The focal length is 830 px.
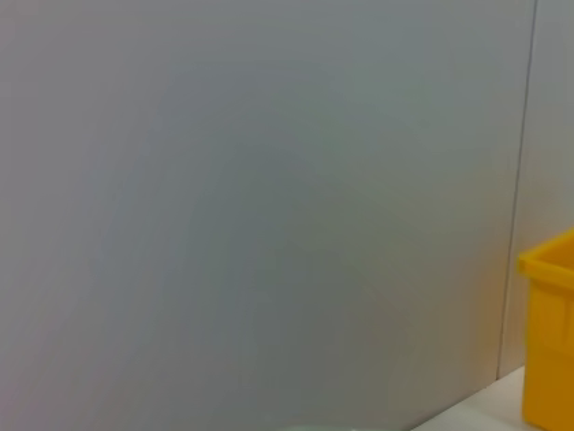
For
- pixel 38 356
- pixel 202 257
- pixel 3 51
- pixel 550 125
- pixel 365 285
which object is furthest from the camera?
pixel 550 125

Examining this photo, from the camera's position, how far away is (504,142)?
1.740 ft

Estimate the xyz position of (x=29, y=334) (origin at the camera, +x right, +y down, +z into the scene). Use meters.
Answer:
(-0.102, 0.047, 0.337)

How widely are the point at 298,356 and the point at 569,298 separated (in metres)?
0.168

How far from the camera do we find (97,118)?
33.4 centimetres

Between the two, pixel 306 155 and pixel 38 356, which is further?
pixel 306 155

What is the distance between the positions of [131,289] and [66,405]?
0.055 metres

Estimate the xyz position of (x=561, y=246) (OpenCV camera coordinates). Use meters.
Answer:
(0.176, 0.020, 0.526)

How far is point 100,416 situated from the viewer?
37.0cm

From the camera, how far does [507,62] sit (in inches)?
20.14

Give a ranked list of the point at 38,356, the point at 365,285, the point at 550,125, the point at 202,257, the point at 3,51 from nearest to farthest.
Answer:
1. the point at 3,51
2. the point at 38,356
3. the point at 202,257
4. the point at 365,285
5. the point at 550,125

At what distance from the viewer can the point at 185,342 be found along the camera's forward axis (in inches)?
15.43

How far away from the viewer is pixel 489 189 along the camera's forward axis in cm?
53.2

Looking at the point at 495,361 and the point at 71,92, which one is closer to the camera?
the point at 71,92

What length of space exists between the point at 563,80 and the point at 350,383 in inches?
10.04

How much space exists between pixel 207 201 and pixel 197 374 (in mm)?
85

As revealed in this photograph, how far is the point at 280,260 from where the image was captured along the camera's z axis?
420 millimetres

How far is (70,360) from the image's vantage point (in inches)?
13.88

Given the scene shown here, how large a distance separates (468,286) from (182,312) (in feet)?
0.751

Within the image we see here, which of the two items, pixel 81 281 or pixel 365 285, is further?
pixel 365 285

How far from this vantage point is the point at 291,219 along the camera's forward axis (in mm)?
418

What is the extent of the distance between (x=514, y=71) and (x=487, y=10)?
0.051 metres

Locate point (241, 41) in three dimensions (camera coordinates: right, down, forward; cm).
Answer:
(-2.0, -7.6, 37.1)
